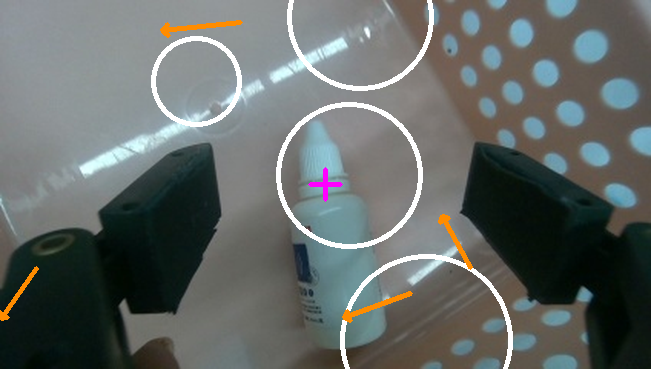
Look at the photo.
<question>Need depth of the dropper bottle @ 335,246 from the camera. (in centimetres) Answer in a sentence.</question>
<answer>The depth is 11.9 centimeters.</answer>
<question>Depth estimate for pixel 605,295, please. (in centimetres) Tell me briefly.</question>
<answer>About 6.4 centimeters from the camera.</answer>
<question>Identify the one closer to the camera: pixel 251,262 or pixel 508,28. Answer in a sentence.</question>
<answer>Pixel 508,28 is closest.</answer>
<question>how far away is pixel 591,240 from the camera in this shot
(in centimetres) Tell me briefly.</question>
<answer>Around 6.7 centimeters.</answer>
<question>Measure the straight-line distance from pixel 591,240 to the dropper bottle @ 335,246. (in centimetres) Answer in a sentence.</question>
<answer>The distance is about 7.3 centimeters.</answer>
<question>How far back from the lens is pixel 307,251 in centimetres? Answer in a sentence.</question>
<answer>Its depth is about 11.9 centimeters.</answer>
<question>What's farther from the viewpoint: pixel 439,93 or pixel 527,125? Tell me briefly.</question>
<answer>pixel 439,93</answer>
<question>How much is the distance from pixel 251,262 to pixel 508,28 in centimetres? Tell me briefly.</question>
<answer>Roughly 13.0 centimeters in a straight line.</answer>
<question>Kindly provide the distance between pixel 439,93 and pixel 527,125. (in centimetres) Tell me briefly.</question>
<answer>Close to 4.4 centimeters.</answer>
